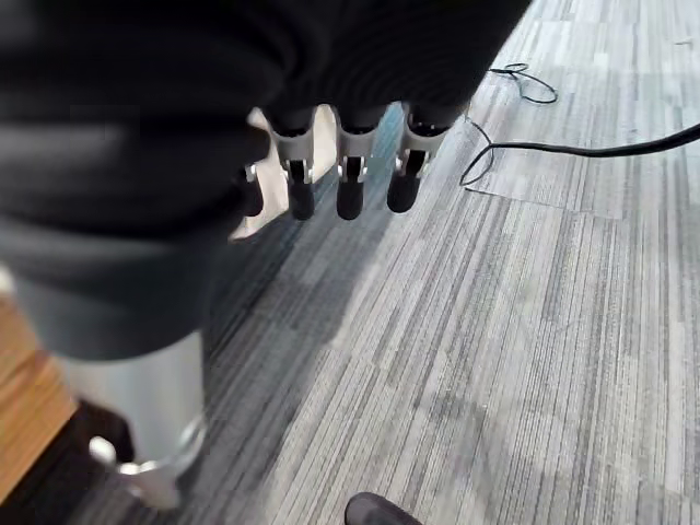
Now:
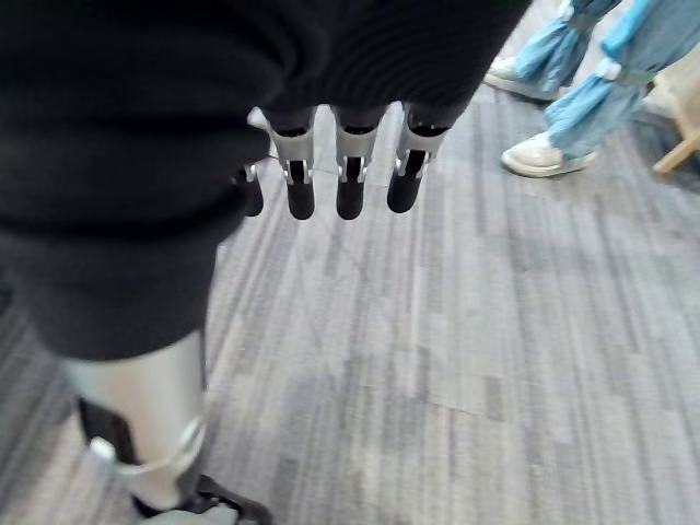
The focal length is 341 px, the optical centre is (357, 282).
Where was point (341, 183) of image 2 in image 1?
moved
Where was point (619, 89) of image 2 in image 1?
out of view
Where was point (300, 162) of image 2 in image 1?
on the gripper
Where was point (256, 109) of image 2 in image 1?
on the gripper
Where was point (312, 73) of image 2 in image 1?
on the gripper
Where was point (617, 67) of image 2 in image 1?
out of view
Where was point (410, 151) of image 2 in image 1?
on the gripper
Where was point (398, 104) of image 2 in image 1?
on the gripper
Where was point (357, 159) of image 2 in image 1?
on the gripper
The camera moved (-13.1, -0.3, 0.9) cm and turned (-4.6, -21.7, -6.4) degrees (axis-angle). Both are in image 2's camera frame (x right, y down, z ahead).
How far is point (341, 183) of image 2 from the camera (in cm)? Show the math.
Match in image 1: it moved, so can't triangulate
Depth by eye ≈ 16.3 cm
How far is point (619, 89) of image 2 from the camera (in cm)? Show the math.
Match in image 1: out of view, so can't triangulate
Depth by eye ≈ 4.8 cm
